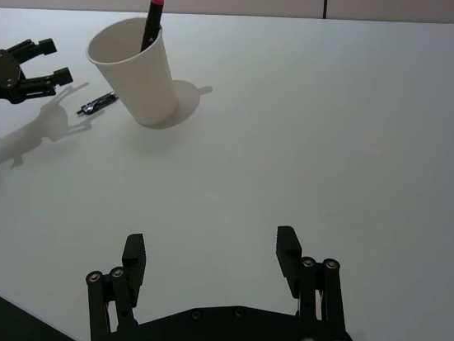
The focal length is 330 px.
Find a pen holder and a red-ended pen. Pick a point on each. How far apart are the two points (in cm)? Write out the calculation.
Pen holder: pixel (138, 75), depth: about 35.2 cm
Red-ended pen: pixel (152, 26), depth: about 35.5 cm
Offset across the image: about 5.7 cm
Depth offset = 35.5 - 35.2 = 0.3 cm
Total distance = sqrt(offset across the image^2 + depth offset^2) = sqrt(5.7^2 + 0.3^2) = 5.7 cm
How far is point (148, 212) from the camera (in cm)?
35.3
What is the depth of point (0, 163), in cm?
44.9
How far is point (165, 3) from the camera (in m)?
0.595
